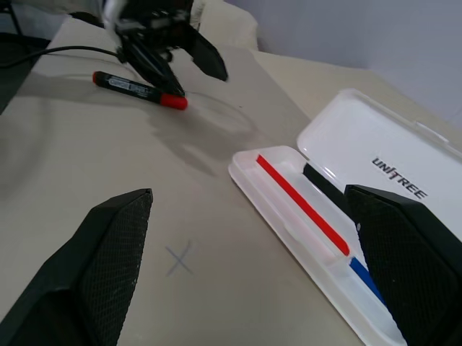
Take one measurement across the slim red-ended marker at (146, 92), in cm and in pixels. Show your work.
Real size ≈ 13.0 cm
Endpoints: (92, 76), (187, 105)
Size in the image = √((187 - 92)² + (105 - 76)²) = 99 px
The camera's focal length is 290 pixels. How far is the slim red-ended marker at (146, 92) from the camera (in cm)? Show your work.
Distance = focal length × real size / size in the image = 290 × 13.0 / 99 = 38.1 cm
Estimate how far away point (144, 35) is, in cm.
25.9
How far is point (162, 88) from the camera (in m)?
0.267
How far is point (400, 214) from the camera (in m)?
0.072
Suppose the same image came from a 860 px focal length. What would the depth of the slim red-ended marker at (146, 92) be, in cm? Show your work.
Distance = focal length × real size / size in the image = 860 × 13.0 / 99 = 112.9 cm
